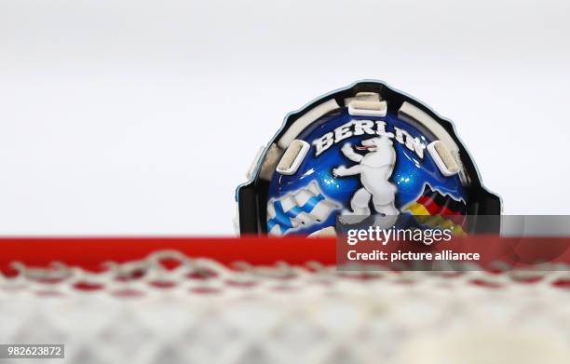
Camera distance of the hockey goalie mask (millimetres)? Number only.
911
